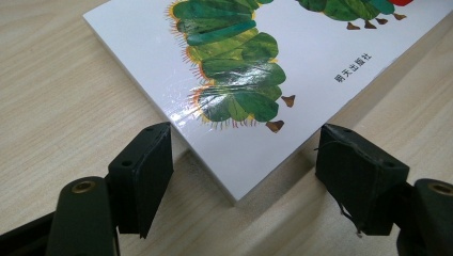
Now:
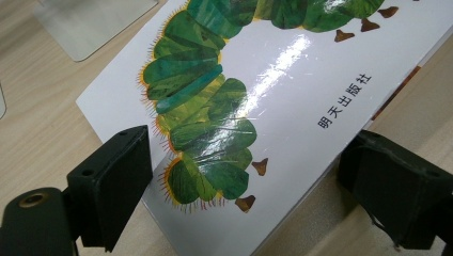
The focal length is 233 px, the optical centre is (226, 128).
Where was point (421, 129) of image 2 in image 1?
[405, 86]
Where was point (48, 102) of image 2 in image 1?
[25, 24]
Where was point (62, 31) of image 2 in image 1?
out of view
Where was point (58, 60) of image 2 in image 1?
out of view
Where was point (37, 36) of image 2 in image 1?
out of view
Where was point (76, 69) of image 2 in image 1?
out of view
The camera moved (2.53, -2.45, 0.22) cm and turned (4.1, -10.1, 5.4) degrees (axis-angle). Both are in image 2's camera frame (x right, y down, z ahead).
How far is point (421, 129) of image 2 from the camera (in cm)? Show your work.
In image 1: (405, 86)
Lens distortion: small
Corrected for the turn = (405, 86) rotated by (-4.1, 10.1, -5.4) degrees = (473, 76)
Shift in y = 76 - 129 = -53 px
Pixels from centre = 76 - 128 = -52 px
Depth = (focal length * move down - pixels from centre * move ahead) / shift = (233 * (-2.45) - (-52) * 0.22) / (-53) = (-570.85 - (-11.44)) / (-53) = -559.41 / (-53) = 10.6 cm
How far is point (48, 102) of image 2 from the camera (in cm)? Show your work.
In image 1: (25, 24)
Lens distortion: small
Corrected for the turn = (25, 24) rotated by (-4.1, 10.1, -5.4) degrees = (85, 69)
Shift in x = 85 - 48 = 37 px
Pixels from centre = 85 - 226 = -141 px
Depth = (focal length * move right - pixels from centre * move ahead) / shift = (233 * 2.53 - (-141) * 0.22) / 37 = (589.49 - (-31.02)) / 37 = 620.51 / 37 = 16.8 cm
